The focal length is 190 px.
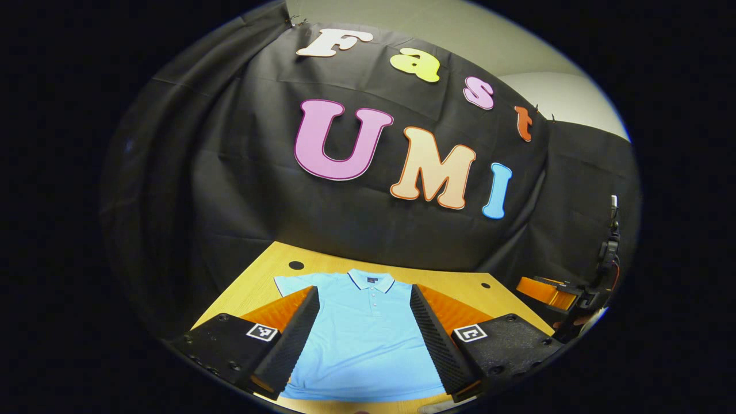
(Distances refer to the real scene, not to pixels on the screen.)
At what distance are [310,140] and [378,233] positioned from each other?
45.2 centimetres

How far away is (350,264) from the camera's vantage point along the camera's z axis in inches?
26.07

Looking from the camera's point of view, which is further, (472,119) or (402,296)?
(472,119)

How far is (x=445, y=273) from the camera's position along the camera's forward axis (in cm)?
71.3

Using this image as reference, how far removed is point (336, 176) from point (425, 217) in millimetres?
365

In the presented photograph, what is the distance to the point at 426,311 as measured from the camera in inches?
4.00

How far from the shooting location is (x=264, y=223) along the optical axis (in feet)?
2.098

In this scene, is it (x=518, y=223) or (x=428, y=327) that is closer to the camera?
(x=428, y=327)

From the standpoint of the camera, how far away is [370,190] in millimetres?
636

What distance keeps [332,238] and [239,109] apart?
2.346 ft

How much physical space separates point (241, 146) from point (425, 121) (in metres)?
0.712

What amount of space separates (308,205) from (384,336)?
1.749 feet

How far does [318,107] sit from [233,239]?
0.672 meters

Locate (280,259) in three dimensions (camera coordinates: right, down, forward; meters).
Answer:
(-0.305, 0.190, 0.570)

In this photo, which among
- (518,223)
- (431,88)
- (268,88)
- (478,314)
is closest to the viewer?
(478,314)

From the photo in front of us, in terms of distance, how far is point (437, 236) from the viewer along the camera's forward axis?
0.687 m

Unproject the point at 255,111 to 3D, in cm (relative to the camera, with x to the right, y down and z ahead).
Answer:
(-43.7, -43.6, 50.7)

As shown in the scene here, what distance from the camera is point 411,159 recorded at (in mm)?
616

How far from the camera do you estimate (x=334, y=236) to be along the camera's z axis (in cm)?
67.3

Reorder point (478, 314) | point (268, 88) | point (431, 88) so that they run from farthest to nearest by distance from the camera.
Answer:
1. point (431, 88)
2. point (268, 88)
3. point (478, 314)

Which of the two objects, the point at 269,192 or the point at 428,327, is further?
the point at 269,192

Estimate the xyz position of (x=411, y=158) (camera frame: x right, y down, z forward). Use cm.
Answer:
(15.4, -21.2, 61.5)

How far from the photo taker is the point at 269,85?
0.481m
